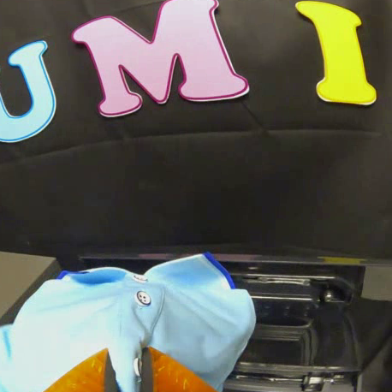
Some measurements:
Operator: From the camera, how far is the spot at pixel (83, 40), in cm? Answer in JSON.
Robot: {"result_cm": 60.6}
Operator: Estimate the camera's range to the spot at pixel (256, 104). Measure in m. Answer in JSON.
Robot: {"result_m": 0.667}
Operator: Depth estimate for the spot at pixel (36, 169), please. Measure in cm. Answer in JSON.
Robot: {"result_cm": 84.3}
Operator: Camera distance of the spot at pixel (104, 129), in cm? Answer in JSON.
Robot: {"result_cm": 74.6}
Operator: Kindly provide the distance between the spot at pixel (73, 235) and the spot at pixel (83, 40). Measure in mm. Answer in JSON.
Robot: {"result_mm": 783}
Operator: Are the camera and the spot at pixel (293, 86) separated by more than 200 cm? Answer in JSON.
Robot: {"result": false}
